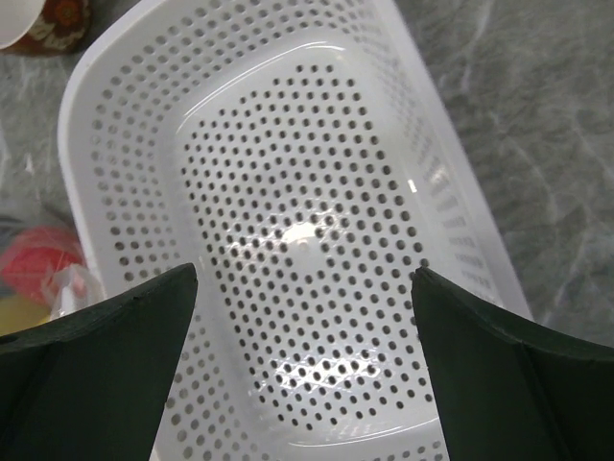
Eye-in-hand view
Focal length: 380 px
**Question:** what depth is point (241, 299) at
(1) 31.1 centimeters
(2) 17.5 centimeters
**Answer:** 1

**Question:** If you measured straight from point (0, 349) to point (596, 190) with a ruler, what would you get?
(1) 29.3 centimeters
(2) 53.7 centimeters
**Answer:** 1

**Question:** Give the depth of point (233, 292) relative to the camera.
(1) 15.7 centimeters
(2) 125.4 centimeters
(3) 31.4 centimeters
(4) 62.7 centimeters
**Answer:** 3

